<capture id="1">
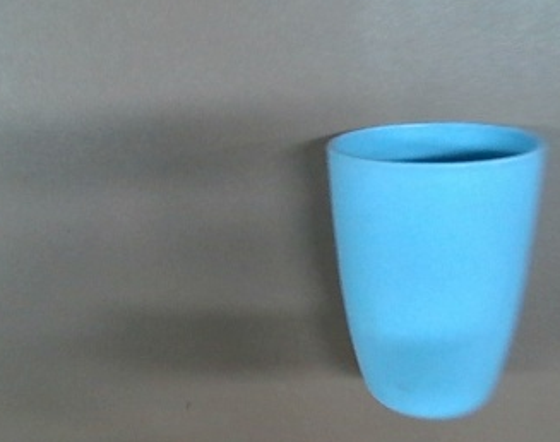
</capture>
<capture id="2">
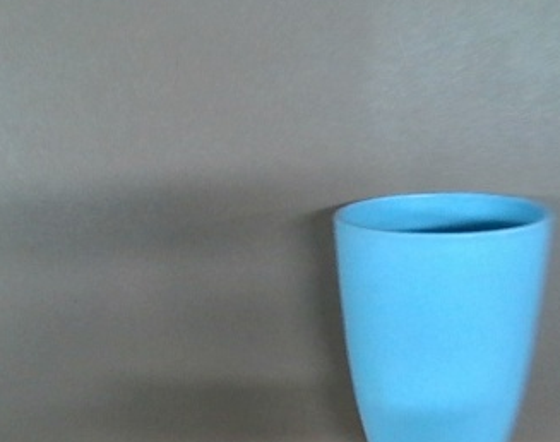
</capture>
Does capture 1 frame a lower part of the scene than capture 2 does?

yes

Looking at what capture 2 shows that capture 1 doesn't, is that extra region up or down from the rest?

up

